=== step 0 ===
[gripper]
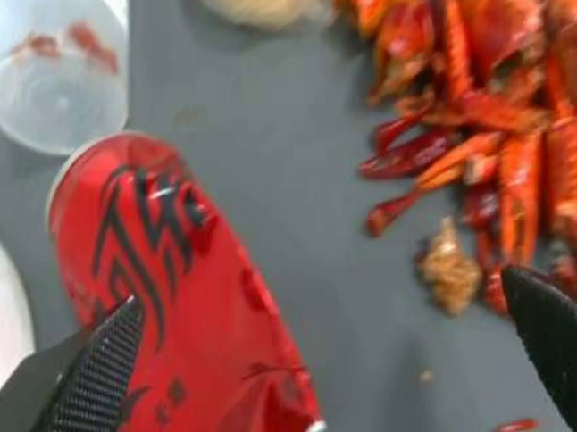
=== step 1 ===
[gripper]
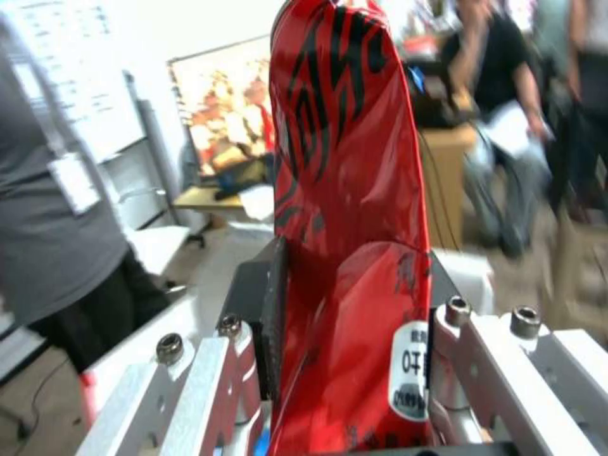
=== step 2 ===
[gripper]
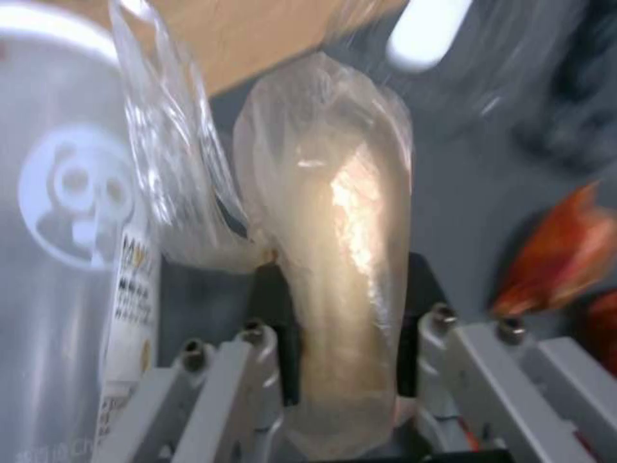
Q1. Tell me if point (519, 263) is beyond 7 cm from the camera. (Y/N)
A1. Y

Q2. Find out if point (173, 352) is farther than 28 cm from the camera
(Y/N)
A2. N

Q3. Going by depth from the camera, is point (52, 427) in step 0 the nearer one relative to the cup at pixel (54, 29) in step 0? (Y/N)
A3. Y

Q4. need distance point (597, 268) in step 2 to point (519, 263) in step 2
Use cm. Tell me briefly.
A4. Approximately 2.6 cm.

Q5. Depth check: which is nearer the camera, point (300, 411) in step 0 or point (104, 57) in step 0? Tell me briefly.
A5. That would be point (300, 411) in step 0.

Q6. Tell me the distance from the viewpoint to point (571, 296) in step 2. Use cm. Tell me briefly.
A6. Its depth is about 12.3 cm.

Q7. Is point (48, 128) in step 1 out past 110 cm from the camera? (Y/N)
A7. N

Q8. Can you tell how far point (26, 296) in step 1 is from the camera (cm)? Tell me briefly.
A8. Estimated at 76.0 cm.

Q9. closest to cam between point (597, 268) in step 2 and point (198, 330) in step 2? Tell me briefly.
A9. It's point (597, 268) in step 2.

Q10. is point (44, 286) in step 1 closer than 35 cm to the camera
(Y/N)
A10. N

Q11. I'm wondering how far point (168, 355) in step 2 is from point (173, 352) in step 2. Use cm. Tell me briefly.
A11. They're about 0.3 cm apart.

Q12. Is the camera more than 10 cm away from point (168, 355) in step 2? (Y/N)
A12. Y

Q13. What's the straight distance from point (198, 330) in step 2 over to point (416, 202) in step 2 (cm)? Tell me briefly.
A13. Roughly 12.5 cm.

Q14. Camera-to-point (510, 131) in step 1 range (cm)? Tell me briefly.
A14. I'd say 160.1 cm.

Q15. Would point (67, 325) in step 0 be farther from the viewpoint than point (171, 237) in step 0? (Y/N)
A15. Y

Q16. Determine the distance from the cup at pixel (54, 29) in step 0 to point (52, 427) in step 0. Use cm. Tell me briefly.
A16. About 14.8 cm, straight-line.

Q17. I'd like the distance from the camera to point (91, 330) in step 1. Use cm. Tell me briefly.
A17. Roughly 85.0 cm.

